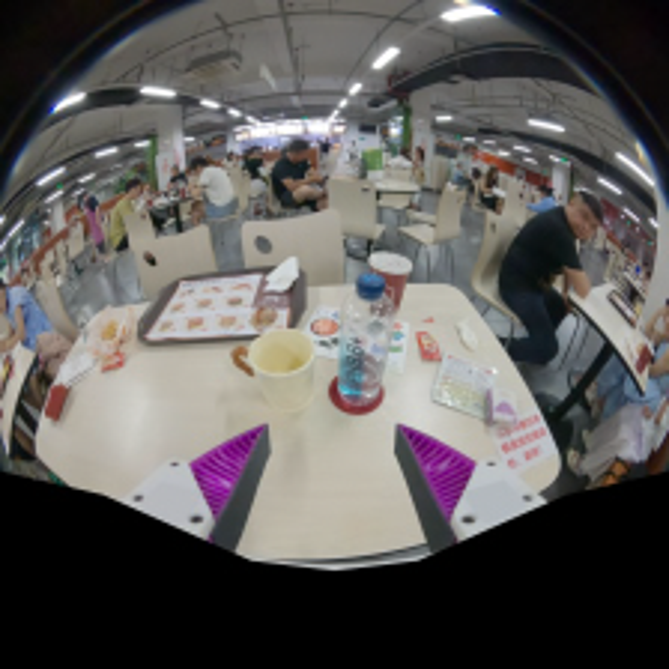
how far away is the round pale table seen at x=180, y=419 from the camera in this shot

Approx. 360 millimeters.

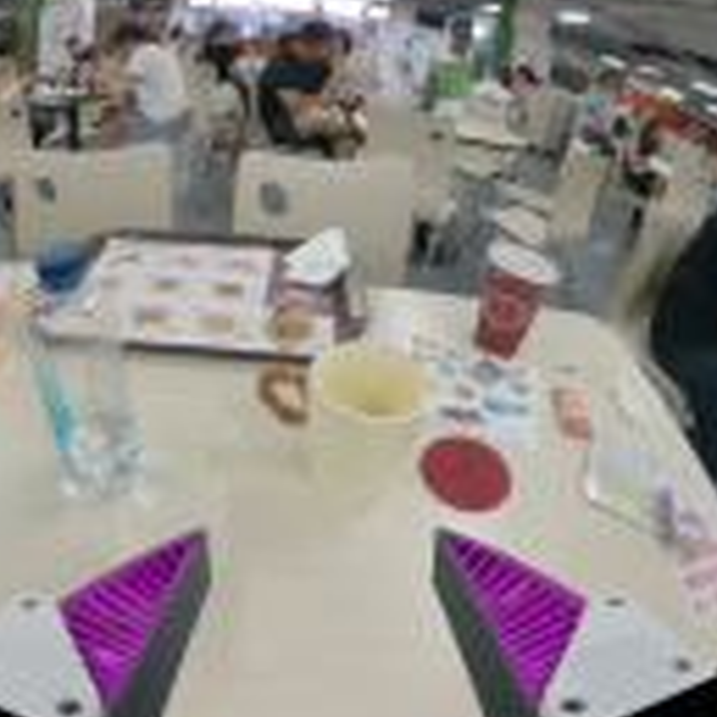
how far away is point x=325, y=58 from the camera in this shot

Approx. 2299 millimeters.

